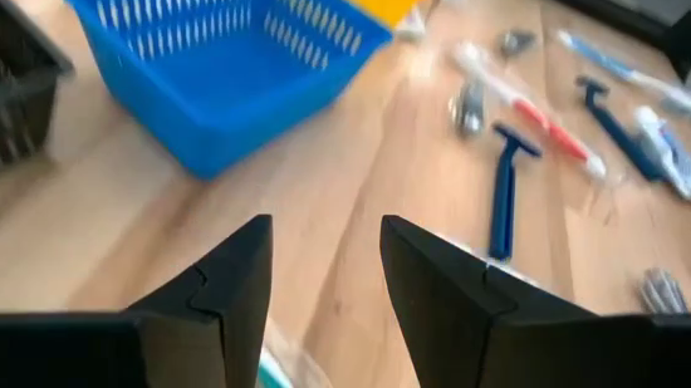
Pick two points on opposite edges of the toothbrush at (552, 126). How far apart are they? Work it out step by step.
True size ≈ 16.8 cm
Opposite edges: (457, 47), (606, 170)
Apparent size = √((606 − 457)² + (170 − 47)²) = 193 px
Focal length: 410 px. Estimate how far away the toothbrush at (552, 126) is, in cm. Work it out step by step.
Distance = focal length × true size / apparent size = 410 × 16.8 / 193 = 35.7 cm
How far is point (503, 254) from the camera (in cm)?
23.6
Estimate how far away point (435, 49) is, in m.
0.382
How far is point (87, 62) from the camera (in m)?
0.244
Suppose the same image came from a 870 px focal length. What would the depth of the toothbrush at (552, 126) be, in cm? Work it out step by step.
Distance = focal length × true size / apparent size = 870 × 16.8 / 193 = 75.7 cm
